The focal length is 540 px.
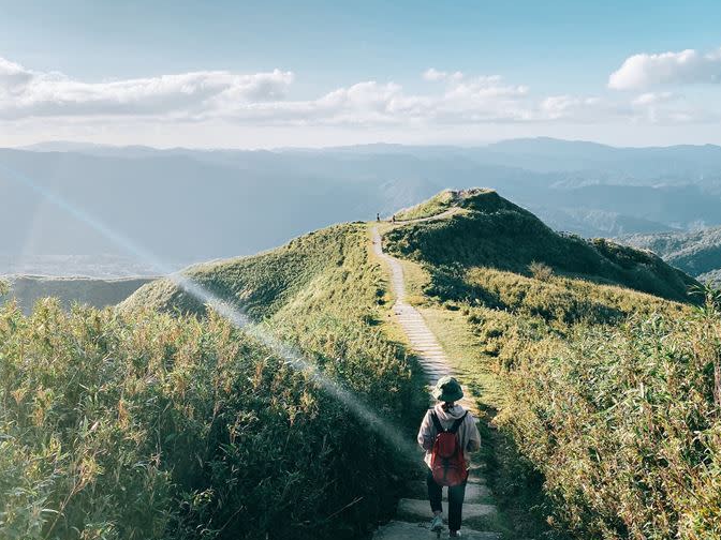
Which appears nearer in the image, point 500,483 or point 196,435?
point 196,435

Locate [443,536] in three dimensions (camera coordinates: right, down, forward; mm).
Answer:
(1140, 3661, 7371)

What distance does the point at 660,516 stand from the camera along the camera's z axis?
4.84 m

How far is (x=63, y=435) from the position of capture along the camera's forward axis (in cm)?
479

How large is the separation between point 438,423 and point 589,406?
2055mm

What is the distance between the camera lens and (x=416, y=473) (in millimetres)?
9711

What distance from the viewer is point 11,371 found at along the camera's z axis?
508 cm

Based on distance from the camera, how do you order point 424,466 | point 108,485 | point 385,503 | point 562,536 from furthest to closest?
point 424,466 > point 385,503 > point 562,536 > point 108,485

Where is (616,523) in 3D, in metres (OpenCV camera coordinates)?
(2.64, 2.62, 5.54)

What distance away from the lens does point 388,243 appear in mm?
44872

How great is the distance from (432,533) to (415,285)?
22376 mm

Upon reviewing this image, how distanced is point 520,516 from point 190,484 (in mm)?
5192

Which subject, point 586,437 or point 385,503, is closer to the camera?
point 586,437

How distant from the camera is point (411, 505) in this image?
8.62 metres

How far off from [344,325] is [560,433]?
8145mm

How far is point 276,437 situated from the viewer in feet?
19.5

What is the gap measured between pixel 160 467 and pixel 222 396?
3.67 feet

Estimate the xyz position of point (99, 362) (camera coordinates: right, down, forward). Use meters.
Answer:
(-2.84, 1.01, 5.83)

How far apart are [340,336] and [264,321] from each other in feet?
8.70

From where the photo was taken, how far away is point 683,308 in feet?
101

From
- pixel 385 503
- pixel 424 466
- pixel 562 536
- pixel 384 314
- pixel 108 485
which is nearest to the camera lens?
pixel 108 485

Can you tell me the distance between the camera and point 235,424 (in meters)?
5.37
